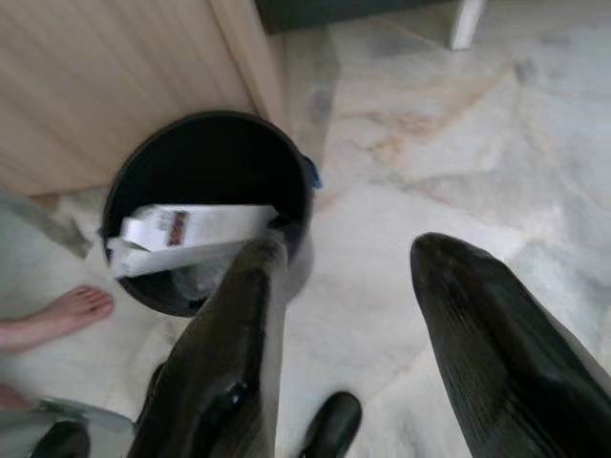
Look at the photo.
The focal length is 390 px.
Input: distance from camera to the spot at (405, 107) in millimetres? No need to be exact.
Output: about 807 millimetres
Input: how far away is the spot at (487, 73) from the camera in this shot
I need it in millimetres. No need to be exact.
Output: about 807 millimetres
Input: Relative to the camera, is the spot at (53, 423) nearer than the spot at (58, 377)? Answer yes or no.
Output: yes
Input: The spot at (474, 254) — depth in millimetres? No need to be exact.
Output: about 76 millimetres
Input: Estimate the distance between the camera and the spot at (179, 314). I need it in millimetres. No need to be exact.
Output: about 466 millimetres
